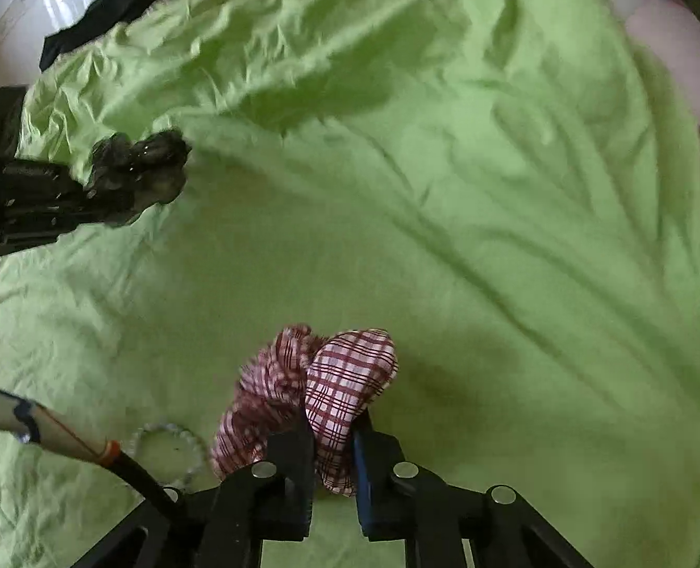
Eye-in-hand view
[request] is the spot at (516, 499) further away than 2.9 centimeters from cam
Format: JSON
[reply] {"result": true}
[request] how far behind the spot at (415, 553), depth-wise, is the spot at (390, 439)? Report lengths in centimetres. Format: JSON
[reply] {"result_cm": 4.4}
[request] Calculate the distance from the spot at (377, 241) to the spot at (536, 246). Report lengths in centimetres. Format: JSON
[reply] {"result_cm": 9.8}
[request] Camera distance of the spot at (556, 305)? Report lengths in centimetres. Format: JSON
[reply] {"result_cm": 15.0}
